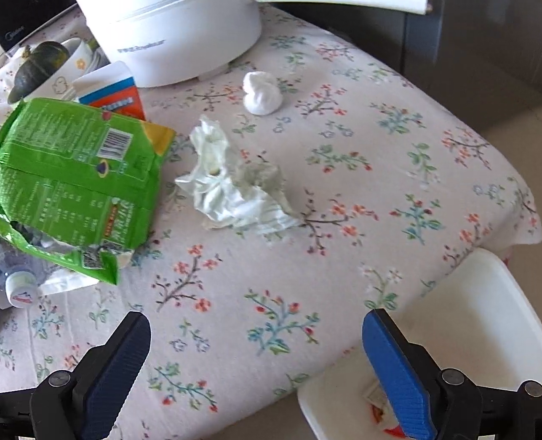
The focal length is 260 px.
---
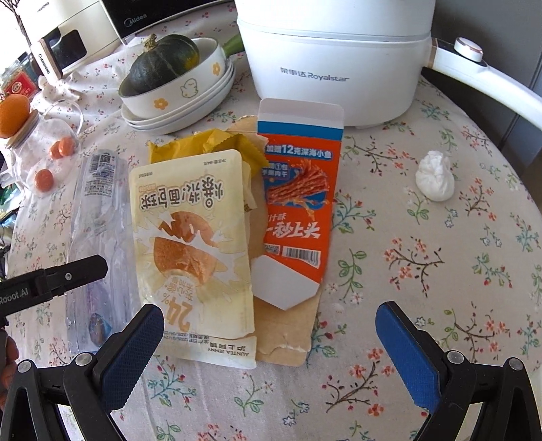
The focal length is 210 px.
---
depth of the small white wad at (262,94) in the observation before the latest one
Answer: about 0.26 m
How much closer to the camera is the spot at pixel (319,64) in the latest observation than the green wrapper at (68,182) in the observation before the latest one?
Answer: 0.03 m
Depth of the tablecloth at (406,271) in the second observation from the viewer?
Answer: about 0.17 m
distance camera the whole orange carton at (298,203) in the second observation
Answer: about 0.19 m
